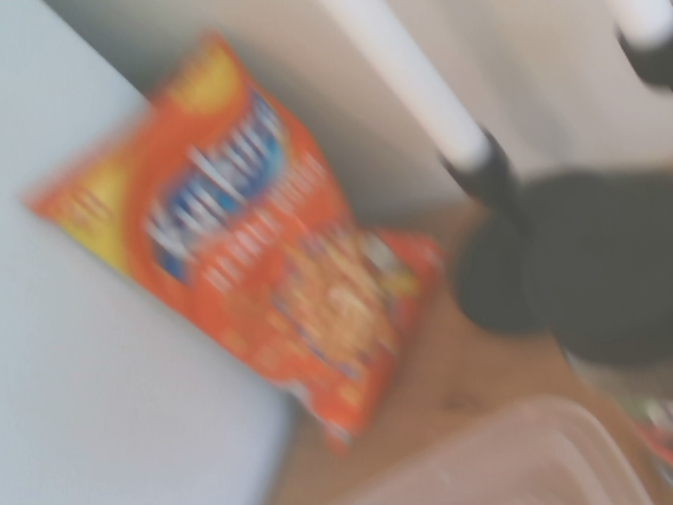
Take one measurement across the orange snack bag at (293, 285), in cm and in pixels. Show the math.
Physical size: about 18.9 cm
Edges: (129, 126), (388, 376)
Size in the image = sqrt((388 - 129)^2 + (376 - 126)^2) = 360 px
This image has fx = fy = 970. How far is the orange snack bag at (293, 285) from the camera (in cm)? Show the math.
Depth = focal length * physical size / size in the image = 970 * 18.9 / 360 = 50.9 cm
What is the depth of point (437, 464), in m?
0.474
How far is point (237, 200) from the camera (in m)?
0.518
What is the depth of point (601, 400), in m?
0.444
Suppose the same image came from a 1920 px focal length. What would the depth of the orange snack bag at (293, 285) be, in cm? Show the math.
Depth = focal length * physical size / size in the image = 1920 * 18.9 / 360 = 100.8 cm
